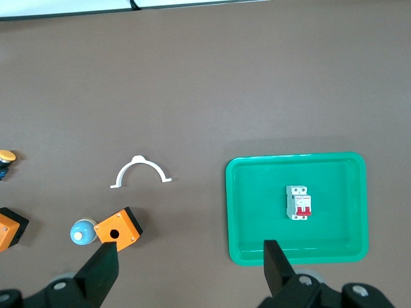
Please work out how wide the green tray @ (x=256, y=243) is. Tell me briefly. The real width of the green tray @ (x=256, y=243) is roughly 13.2 in.
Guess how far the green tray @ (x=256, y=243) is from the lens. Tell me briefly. Seen from the camera, the green tray @ (x=256, y=243) lies at a depth of 24.5 in.
